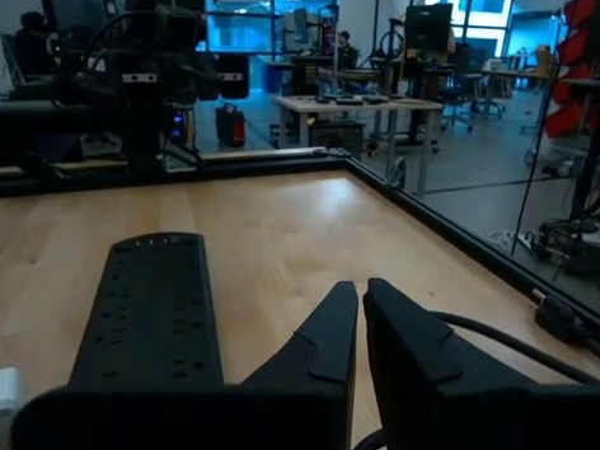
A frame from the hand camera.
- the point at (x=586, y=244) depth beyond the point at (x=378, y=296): 2.07 metres
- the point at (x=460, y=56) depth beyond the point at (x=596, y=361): 4.63 metres
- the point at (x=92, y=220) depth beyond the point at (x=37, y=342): 0.22 metres
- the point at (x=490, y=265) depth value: 0.46 metres
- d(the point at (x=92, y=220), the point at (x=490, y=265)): 0.51 metres
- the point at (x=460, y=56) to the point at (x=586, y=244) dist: 3.56 metres
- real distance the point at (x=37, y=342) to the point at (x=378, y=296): 0.35 metres
